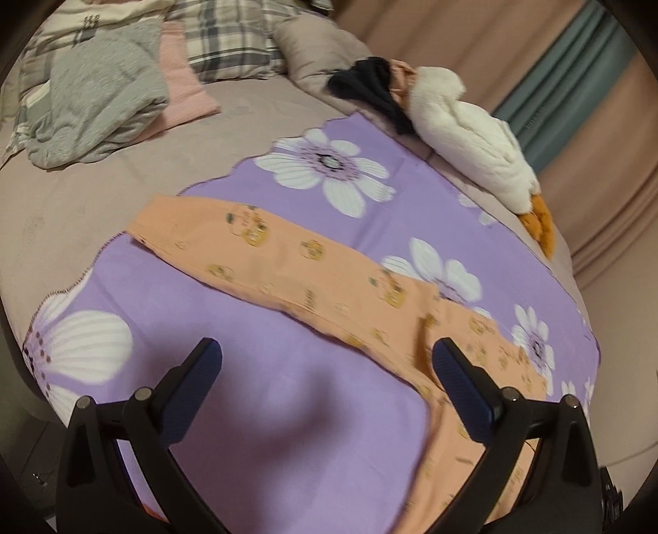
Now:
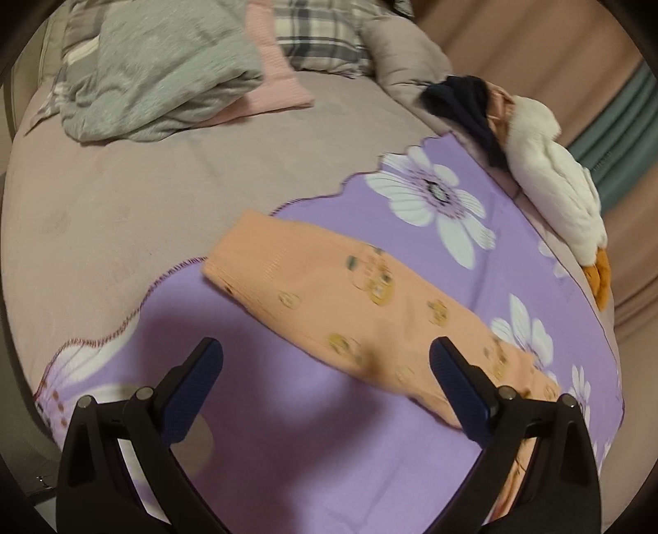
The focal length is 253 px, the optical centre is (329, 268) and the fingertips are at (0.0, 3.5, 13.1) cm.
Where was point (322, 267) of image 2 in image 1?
[207, 223]
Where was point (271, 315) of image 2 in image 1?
[170, 255]
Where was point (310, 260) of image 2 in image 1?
[198, 219]
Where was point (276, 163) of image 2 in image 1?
[183, 161]
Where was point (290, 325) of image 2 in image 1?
[182, 260]
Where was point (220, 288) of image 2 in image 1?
[141, 245]
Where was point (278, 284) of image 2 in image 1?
[175, 236]
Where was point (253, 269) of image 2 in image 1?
[158, 228]
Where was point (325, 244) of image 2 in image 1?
[209, 207]
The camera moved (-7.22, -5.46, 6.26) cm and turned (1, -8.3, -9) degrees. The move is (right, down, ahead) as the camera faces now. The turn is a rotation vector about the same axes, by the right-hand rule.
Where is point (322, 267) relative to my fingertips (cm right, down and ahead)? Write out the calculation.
Same point in image 1: (207, 223)
Lens distortion: too large to triangulate
Estimated depth ≈ 17.5 cm
Right of the camera = (x − centre x) × depth ÷ focal length = (322 − 329) × 17.5 ÷ 253 = -0.5 cm
Down from the camera = (y − centre y) × depth ÷ focal length = (267 − 268) × 17.5 ÷ 253 = -0.1 cm
Offset = (right, down, depth) − fingertips = (-0.5, -0.1, 17.5) − (0.0, 3.5, 13.1) = (-0.5, -3.6, 4.4) cm
Between the fingers? no
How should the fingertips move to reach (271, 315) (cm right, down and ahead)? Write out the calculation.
Same point in image 1: (170, 255)
Lens distortion: too large to triangulate
Estimated depth ≈ 14.2 cm
Right of the camera ≈ -3.4 cm
Down from the camera ≈ 2.7 cm
Offset = (right, down, depth) − fingertips = (-3.4, 2.7, 14.2) − (0.0, 3.5, 13.1) = (-3.4, -0.8, 1.1) cm
Between the fingers? maybe
